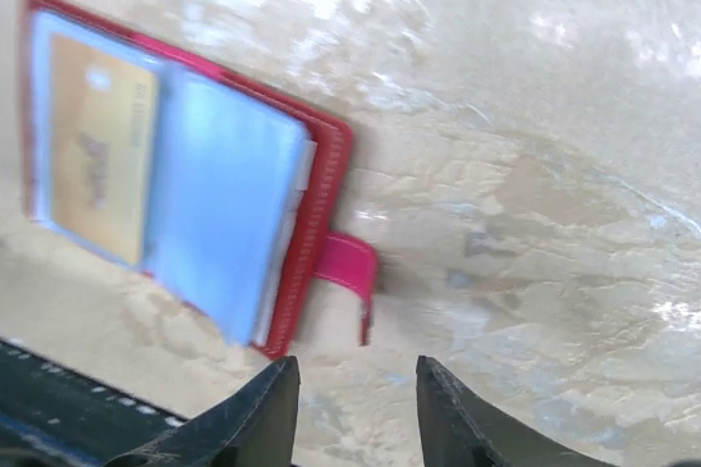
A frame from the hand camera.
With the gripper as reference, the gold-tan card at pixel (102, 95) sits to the left.
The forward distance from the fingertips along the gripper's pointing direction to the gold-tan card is 11.1 cm.
